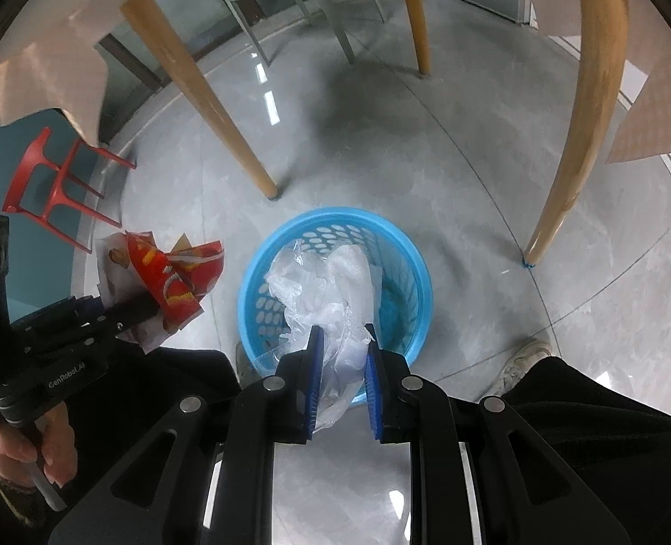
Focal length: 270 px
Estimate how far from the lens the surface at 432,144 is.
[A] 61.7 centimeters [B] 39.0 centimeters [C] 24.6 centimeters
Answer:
A
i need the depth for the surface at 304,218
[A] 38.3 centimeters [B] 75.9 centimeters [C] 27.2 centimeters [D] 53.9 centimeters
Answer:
A
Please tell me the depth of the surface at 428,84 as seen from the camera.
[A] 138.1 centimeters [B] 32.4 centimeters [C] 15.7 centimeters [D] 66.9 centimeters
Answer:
D
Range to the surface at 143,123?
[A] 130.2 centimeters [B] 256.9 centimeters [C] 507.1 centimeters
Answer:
A
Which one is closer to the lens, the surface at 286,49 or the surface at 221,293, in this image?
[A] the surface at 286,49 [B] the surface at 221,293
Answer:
B
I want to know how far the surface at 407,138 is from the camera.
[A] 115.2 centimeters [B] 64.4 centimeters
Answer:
B
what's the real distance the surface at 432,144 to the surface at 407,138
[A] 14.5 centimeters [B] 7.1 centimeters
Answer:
B
